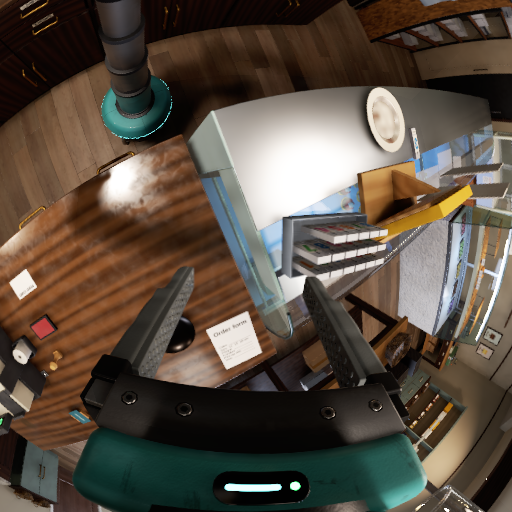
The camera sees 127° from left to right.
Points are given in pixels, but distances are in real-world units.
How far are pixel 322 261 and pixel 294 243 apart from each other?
0.267 ft

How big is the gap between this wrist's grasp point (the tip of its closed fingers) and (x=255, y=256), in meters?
0.323

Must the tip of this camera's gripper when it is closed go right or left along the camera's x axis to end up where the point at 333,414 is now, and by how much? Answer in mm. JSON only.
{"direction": "right", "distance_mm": 25}

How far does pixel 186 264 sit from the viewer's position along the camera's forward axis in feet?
2.005

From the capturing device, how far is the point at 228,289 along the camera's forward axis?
68.7 cm

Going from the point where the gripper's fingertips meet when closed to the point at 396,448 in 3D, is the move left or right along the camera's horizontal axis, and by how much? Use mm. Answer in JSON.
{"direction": "right", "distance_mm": 39}

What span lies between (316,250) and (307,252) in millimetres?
19

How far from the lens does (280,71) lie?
1.393 metres

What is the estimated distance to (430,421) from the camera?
2.810m

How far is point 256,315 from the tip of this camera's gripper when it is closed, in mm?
620

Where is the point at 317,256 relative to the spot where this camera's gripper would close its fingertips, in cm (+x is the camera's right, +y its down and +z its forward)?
(10.0, -1.8, 18.4)

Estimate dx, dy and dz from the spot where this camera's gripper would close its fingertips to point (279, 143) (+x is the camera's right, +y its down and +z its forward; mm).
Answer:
(46, -215, 201)

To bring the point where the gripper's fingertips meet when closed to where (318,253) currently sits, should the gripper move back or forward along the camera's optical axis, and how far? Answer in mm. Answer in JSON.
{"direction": "forward", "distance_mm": 197}

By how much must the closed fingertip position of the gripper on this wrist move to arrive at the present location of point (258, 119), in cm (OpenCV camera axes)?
(0.9, -24.7, 17.3)

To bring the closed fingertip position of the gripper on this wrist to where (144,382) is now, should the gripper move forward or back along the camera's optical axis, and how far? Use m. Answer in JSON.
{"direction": "back", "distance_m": 0.115}

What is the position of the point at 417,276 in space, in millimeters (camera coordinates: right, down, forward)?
(2121, 269, 2515)

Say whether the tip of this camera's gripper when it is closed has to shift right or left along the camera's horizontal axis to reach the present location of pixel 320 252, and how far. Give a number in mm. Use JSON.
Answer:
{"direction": "right", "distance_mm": 111}

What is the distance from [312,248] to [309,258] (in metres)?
0.029

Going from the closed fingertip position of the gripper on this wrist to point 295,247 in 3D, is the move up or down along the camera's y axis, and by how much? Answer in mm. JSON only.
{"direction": "up", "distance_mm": 34}

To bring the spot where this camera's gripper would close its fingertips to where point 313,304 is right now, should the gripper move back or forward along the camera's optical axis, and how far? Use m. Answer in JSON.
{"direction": "back", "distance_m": 0.027}
